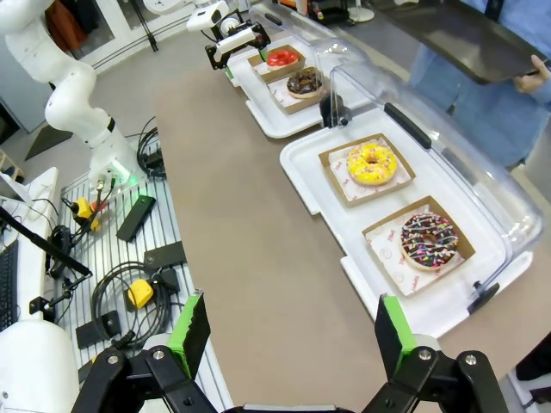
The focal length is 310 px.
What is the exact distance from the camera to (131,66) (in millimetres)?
3150

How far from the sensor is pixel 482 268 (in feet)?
1.355

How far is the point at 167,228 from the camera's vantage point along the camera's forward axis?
31.54 inches

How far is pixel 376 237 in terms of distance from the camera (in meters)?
0.492

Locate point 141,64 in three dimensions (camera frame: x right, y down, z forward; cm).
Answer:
(-157.3, -175.4, 309.9)

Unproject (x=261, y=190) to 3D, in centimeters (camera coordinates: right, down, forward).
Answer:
(-3.0, -4.7, 61.2)

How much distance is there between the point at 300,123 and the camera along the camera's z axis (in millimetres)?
655

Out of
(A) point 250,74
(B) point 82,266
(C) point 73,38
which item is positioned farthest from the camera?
(C) point 73,38

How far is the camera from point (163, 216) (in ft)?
2.720

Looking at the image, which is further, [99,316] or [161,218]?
[161,218]

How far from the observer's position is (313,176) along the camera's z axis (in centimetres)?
59.3

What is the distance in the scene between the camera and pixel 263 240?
1.799ft

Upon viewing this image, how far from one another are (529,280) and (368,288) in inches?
11.61

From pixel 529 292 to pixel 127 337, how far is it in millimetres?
806

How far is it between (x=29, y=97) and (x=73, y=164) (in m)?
1.663

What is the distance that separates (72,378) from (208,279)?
288mm

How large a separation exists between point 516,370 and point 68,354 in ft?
4.599

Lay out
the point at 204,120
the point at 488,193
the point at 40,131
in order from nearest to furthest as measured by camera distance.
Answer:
the point at 488,193 → the point at 204,120 → the point at 40,131

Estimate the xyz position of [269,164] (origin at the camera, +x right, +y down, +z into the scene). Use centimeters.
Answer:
(-1.4, -10.4, 64.4)

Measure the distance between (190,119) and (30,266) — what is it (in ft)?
2.272

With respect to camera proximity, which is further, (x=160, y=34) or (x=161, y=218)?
(x=160, y=34)

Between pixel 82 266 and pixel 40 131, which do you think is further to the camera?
pixel 40 131

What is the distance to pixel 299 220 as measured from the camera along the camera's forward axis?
1.820 ft
